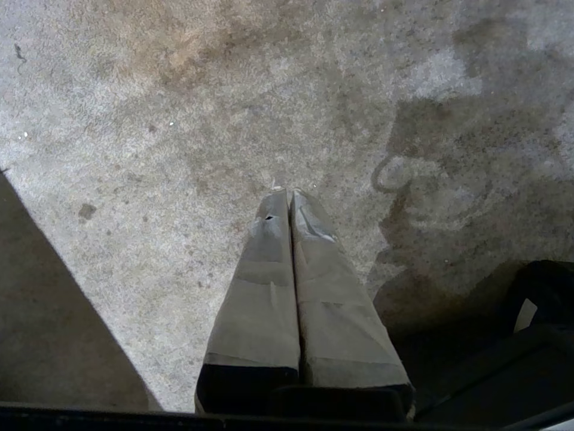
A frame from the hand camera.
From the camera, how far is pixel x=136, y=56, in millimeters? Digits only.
400
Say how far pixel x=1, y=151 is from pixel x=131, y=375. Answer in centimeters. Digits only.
34.3
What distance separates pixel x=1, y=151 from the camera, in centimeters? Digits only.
42.6
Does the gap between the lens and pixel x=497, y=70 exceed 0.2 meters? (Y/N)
Y.
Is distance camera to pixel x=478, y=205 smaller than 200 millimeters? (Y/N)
N.
